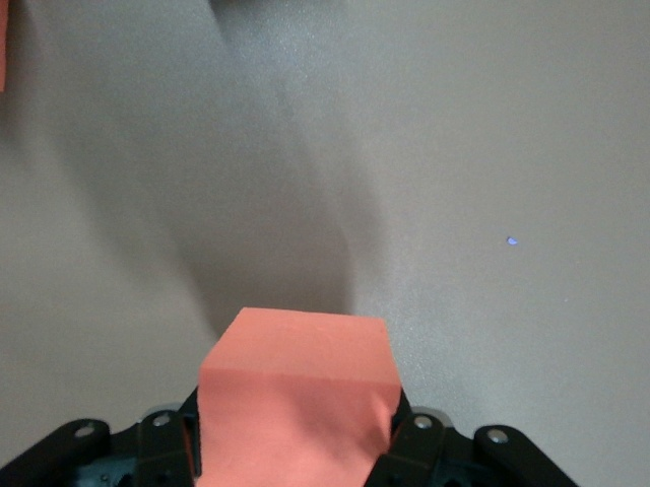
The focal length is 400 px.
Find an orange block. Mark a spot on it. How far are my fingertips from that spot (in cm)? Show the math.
Where the fingertips would meet: pixel (303, 396), depth ≈ 16.4 cm
Orange block: pixel (299, 388), depth ≈ 11.6 cm
Forward = object depth − fingertip depth = 11.6 − 16.4 = -4.8 cm
Right of the fingertips ≈ 0.2 cm
Down from the fingertips ≈ -2.1 cm
Total distance = √(forward² + right² + down²) = √((-4.8)² + 0.2² + (-2.1)²) = 5.2 cm
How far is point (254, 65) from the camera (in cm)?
18.9
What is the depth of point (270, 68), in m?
0.190
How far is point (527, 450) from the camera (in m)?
0.100
